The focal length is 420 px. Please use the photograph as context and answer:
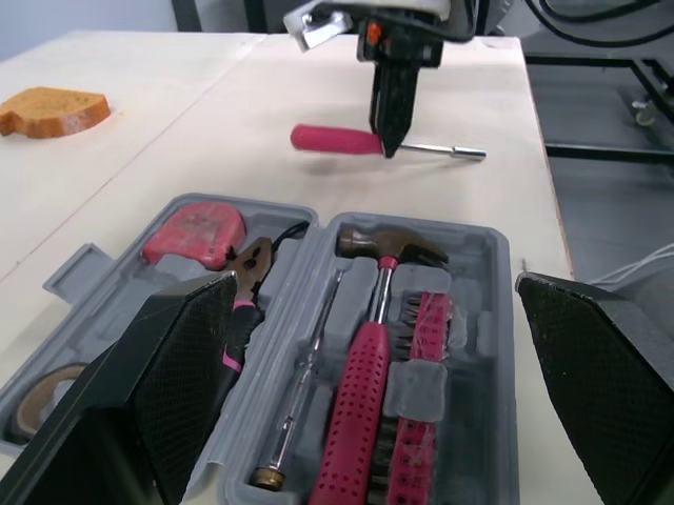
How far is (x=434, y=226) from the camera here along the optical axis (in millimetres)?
281

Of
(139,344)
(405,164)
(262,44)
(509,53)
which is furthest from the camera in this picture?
(262,44)

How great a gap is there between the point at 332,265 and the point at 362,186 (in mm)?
112

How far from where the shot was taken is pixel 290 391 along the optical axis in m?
0.205

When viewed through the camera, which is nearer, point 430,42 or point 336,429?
point 336,429

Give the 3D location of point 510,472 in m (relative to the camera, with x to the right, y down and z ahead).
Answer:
(0.071, 0.092, 0.168)

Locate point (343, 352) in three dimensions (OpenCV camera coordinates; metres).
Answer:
(0.003, 0.055, 0.221)

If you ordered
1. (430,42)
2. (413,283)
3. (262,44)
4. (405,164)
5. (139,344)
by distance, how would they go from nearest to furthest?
(139,344) → (413,283) → (430,42) → (405,164) → (262,44)

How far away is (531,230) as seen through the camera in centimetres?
30.7

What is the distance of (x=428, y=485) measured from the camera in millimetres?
166

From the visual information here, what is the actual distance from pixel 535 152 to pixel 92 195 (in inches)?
16.07

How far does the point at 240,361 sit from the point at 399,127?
0.219 m

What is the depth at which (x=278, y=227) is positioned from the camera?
0.993 feet

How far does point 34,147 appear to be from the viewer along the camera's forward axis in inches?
17.19

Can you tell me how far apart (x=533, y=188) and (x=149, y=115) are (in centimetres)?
42.1

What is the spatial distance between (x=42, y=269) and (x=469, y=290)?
295 millimetres

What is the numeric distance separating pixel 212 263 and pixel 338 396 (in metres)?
0.126

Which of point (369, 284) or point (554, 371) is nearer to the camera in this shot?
point (554, 371)

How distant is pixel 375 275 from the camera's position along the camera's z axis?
0.256 metres

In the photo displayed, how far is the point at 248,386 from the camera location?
0.202 m

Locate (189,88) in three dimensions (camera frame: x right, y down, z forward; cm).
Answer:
(-19.2, -20.8, 53.0)

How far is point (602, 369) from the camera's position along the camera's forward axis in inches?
2.76

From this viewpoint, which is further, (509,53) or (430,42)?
(509,53)
